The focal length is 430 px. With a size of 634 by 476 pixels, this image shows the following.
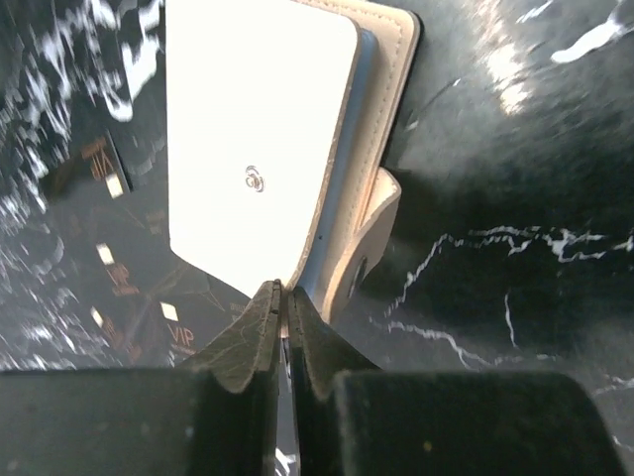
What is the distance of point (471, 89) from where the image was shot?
0.107m

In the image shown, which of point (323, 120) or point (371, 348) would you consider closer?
point (323, 120)

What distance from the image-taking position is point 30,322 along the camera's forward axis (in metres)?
0.383

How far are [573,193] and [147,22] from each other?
15.7 centimetres

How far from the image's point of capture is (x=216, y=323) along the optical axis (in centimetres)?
20.4

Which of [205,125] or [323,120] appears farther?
[205,125]

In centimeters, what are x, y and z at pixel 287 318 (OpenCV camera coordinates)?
(-0.9, 2.4, 12.6)

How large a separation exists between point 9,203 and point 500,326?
35.0 centimetres

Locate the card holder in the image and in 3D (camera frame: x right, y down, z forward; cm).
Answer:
[264,149], at (-1.5, -2.6, 12.6)

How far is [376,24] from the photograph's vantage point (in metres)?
0.110

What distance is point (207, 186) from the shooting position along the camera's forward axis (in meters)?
0.147

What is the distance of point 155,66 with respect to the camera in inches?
6.65

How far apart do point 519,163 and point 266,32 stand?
72 millimetres

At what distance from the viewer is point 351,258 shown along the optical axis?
0.389ft

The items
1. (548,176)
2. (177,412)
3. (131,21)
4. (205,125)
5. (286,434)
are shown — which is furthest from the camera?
(286,434)

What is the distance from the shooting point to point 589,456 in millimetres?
31

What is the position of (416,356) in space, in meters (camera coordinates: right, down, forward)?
(0.033, 0.039, 0.144)

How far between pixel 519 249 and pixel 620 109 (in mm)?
38
